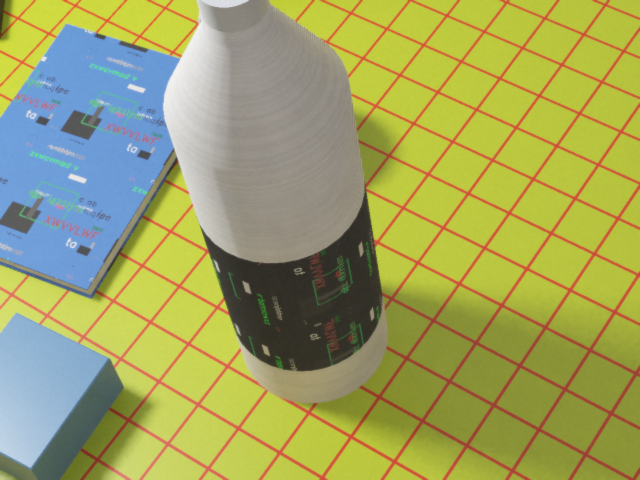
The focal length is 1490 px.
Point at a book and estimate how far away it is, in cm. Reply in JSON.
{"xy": [82, 157], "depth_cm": 96.7}
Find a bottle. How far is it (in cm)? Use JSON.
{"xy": [280, 197], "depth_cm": 68.9}
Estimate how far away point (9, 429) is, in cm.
83.6
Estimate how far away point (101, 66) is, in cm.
100.8
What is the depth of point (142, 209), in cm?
95.0
